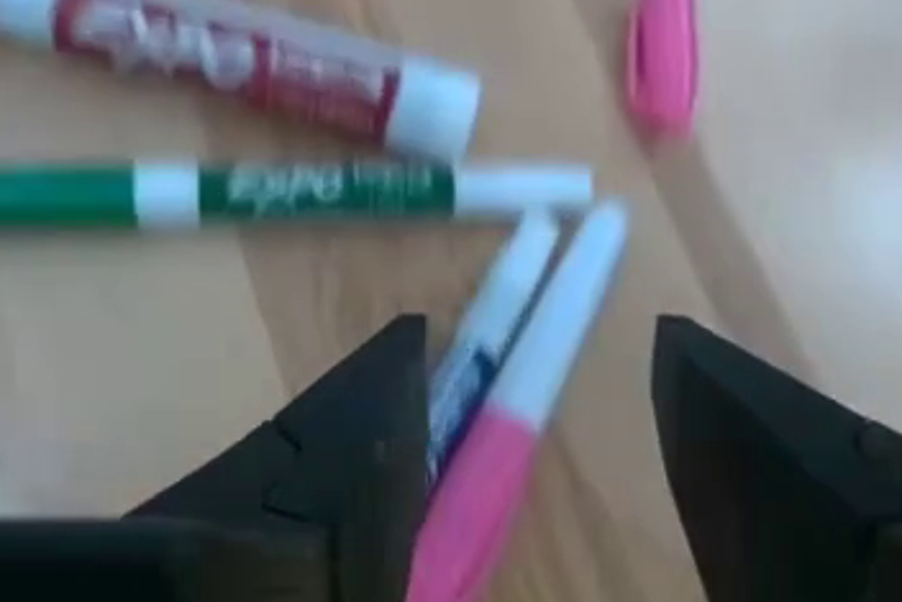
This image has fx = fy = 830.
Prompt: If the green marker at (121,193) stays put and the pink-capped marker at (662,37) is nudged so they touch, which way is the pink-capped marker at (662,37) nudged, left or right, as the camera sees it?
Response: Left.

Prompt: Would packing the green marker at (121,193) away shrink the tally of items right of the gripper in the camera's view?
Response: No.

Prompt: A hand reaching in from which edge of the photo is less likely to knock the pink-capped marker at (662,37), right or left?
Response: Left.

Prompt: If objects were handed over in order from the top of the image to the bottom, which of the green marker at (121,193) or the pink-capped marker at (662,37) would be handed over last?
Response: The green marker.

